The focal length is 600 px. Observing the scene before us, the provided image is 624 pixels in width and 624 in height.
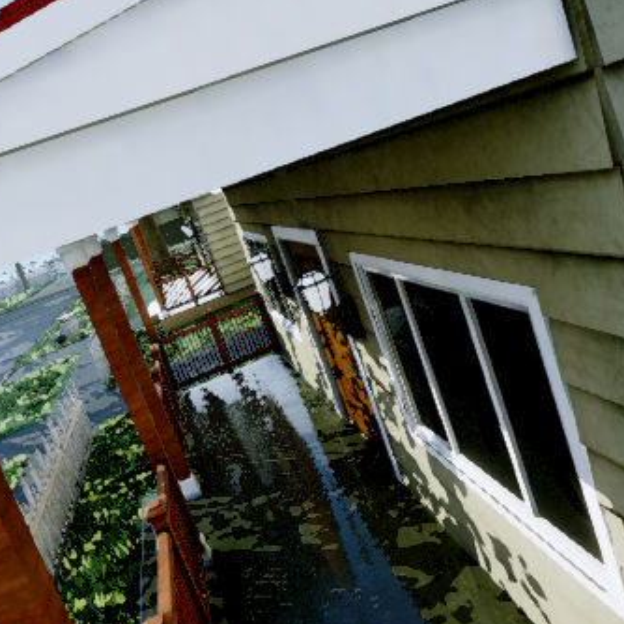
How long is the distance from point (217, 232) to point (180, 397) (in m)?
7.77

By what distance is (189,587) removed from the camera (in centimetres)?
389

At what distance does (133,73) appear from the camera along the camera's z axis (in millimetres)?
1203

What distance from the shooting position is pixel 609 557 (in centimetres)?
242

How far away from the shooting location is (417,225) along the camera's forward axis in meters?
2.80

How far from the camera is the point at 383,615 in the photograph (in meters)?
3.90

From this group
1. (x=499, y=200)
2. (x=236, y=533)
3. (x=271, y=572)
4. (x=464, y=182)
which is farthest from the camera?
(x=236, y=533)

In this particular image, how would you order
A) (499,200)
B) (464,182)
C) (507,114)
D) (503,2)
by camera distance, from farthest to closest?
1. (464,182)
2. (499,200)
3. (507,114)
4. (503,2)

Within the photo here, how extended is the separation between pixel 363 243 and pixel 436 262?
3.08ft

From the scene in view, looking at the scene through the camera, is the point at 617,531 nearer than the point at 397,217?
Yes

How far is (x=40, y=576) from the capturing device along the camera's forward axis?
4.98ft

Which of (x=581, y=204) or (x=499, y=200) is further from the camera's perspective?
(x=499, y=200)

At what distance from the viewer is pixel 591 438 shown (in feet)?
7.19

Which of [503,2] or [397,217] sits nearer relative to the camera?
[503,2]

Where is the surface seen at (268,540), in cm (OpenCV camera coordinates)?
(-38, 183, 501)

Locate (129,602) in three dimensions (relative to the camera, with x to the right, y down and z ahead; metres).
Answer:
(-1.67, 2.60, 5.56)

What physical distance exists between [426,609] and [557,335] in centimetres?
242

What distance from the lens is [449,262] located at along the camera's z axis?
2.67 meters

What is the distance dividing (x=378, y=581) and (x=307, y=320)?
9.25ft

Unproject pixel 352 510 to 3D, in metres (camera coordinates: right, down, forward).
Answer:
(0.30, 1.58, 5.03)

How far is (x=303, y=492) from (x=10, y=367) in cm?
1891

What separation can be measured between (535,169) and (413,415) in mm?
2638

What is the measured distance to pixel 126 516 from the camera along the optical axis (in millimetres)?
7026
